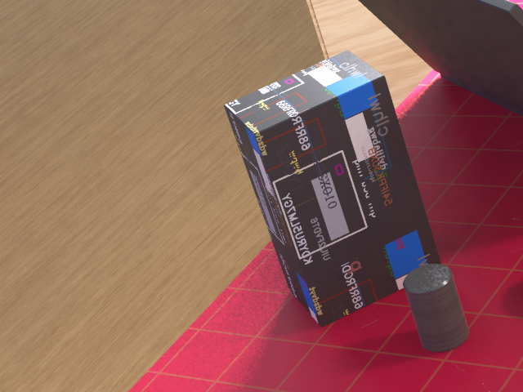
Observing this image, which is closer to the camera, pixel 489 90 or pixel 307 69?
pixel 307 69

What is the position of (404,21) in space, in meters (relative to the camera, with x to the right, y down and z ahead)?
(0.121, -0.148, 1.340)

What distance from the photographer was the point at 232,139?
3506 millimetres

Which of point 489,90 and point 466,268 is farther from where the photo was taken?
point 489,90

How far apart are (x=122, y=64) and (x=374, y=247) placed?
9.878ft

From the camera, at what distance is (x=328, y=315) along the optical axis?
3.794ft

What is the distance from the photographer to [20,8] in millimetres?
4752

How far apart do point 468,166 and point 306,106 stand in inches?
9.84

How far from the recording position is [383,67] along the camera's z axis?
253.5cm

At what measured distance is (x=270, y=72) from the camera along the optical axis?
3.762 meters

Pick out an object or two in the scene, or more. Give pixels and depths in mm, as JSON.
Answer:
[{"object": "cylinder", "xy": [436, 307], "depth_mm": 1067}]

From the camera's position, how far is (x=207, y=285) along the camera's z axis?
2.983m

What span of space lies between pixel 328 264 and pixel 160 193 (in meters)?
2.255

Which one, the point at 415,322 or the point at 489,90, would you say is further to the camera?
the point at 489,90

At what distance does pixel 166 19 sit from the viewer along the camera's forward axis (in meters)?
4.290

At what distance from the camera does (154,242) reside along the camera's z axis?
125.91 inches

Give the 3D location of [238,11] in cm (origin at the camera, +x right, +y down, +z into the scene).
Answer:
(-6.1, -48.8, 417.8)

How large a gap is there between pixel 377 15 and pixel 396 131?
30.9 cm
